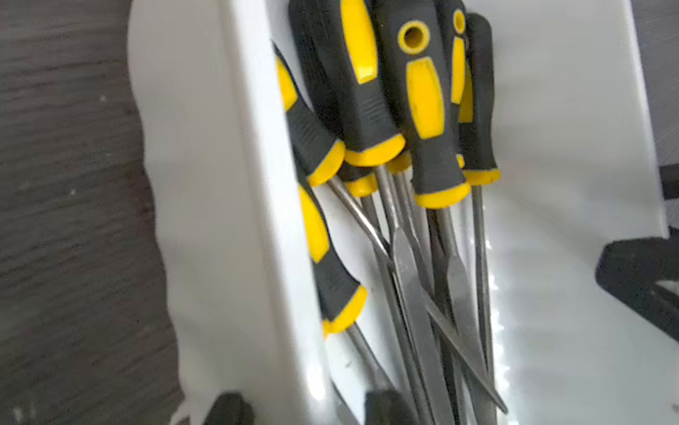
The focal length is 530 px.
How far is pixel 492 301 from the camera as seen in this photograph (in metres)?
0.23

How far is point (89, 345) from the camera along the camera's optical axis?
0.390 ft

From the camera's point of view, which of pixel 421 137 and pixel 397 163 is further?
pixel 397 163

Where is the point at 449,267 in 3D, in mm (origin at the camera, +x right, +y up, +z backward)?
(37, -16, -192)

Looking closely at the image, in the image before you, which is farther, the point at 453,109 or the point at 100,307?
the point at 453,109

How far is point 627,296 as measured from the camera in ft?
0.59

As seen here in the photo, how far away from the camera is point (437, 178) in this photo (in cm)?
14.8

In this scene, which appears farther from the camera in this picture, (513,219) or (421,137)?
(513,219)

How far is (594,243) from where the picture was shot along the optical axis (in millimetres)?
206

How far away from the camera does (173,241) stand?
0.11m

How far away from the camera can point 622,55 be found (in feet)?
0.59

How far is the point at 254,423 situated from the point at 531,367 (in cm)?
17.3

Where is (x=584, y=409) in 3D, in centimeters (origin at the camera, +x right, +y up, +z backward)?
(9.4, -6.9, -22.9)

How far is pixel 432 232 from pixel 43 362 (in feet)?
0.40

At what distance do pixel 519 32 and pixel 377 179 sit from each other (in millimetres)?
80

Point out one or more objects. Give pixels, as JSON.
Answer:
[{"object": "wall", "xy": [185, 175]}]

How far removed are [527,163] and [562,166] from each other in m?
0.01

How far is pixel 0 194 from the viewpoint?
103 millimetres
